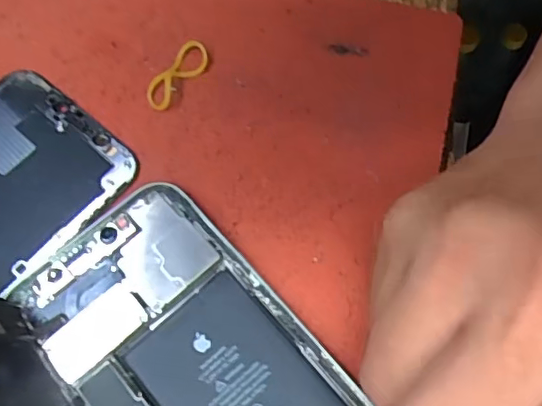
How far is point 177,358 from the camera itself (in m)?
0.177

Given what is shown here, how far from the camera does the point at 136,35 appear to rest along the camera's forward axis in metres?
0.229

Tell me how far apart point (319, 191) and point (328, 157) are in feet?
0.047

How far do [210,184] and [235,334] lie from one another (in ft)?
0.183

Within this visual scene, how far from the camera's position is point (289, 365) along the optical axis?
176mm

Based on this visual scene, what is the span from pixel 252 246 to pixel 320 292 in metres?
0.028

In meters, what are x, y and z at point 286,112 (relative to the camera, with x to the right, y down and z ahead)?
(0.006, -0.034, 0.217)

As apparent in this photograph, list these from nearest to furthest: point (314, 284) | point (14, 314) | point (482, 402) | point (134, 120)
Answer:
1. point (482, 402)
2. point (14, 314)
3. point (314, 284)
4. point (134, 120)

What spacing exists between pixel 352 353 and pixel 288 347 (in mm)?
22

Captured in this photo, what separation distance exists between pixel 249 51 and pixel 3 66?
0.095 metres

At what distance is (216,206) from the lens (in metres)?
0.203

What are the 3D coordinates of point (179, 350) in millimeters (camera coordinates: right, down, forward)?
(-28, 46, 177)

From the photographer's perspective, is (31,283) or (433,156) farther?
(433,156)

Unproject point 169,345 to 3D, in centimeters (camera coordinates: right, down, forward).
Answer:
(-3.2, 4.4, 17.8)

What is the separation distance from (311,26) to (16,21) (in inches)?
4.67

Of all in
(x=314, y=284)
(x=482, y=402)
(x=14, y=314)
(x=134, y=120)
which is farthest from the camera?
(x=134, y=120)

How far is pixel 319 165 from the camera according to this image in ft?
0.688

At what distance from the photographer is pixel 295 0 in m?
0.238

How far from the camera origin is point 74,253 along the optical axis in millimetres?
189

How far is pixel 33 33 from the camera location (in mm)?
228

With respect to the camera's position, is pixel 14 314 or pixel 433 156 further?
pixel 433 156

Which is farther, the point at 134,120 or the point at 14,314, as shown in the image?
the point at 134,120

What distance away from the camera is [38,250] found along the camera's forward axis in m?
0.193
